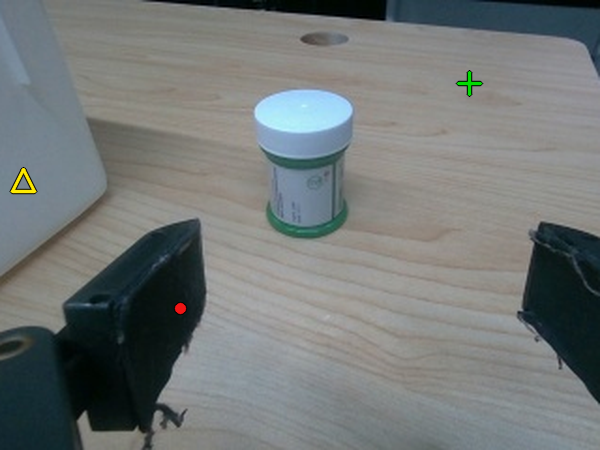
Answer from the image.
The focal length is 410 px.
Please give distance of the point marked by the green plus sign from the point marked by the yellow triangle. 307 mm
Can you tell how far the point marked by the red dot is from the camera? 84 mm
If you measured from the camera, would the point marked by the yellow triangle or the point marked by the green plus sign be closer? the point marked by the yellow triangle
